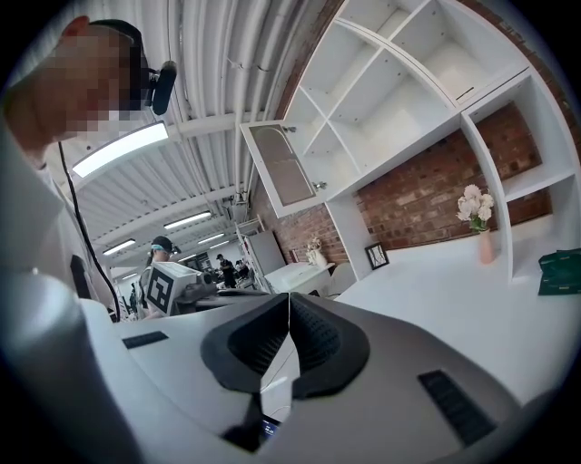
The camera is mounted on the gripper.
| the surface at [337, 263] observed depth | 52.9 inches |
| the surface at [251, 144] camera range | 27.7 inches |
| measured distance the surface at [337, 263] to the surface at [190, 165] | 103.8 inches |
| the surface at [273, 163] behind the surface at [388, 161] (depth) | 10.9 inches |
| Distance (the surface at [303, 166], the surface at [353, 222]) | 17.9 inches |
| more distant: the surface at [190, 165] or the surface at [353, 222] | the surface at [190, 165] |
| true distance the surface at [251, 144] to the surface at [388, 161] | 27.4 inches |
